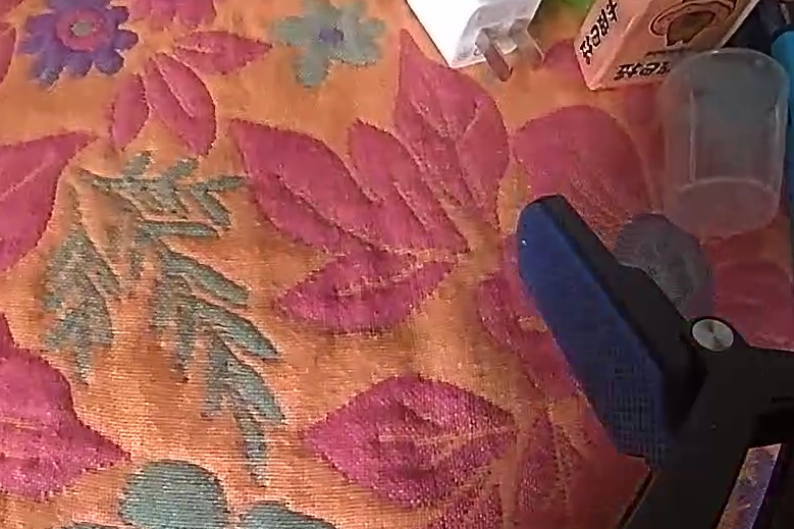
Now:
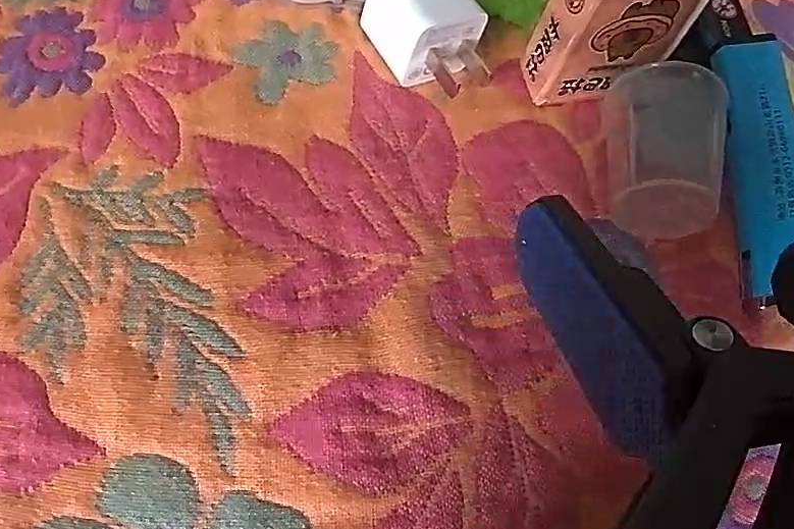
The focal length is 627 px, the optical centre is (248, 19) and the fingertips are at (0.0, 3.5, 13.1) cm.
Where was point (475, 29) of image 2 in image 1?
[528, 8]
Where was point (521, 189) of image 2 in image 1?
[574, 180]
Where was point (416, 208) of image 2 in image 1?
[464, 200]
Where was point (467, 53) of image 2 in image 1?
[519, 33]
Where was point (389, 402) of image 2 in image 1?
[430, 410]
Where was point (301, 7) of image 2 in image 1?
out of view
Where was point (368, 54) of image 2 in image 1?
[415, 33]
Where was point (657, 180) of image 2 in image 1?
[715, 174]
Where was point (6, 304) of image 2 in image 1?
[30, 298]
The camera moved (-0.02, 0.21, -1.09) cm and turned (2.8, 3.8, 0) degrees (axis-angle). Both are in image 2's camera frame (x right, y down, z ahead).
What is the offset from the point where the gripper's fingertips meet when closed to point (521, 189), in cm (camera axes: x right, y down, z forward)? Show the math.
Match in image 1: (574, 180)
Lens distortion: too large to triangulate
Depth ≈ 15.8 cm
Right of the camera ≈ 7.6 cm
Down from the camera ≈ 4.7 cm
From the fingertips = (right, down, depth) − fingertips = (7.6, 4.7, 15.8) − (0.0, 3.5, 13.1) = (7.6, 1.2, 2.7) cm
Would the fingertips close on that exact spot? no
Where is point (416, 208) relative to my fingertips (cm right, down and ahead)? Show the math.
Match in image 1: (464, 200)
Lens distortion: significant, but it mostly cancels in the depth
Without the rotation = (464, 200) rotated by (-2.8, -3.8, 0) degrees = (421, 230)
Parallax in y = 230 − 208 = 22 px
Pixels from centre = 230 − 19 = 211 px
Depth = (focal length × move down − pixels from centre × move ahead) ÷ parallax = (627 × 0.21 − 211 × (-1.09)) ÷ 22 = (131.67 − (-229.99)) ÷ 22 = 361.66 ÷ 22 = 16.4 cm
Right of the camera ≈ 4.7 cm
Down from the camera ≈ 5.3 cm
From the fingertips = (right, down, depth) − fingertips = (4.7, 5.3, 16.4) − (0.0, 3.5, 13.1) = (4.7, 1.8, 3.3) cm
Would the fingertips close on that exact spot? no
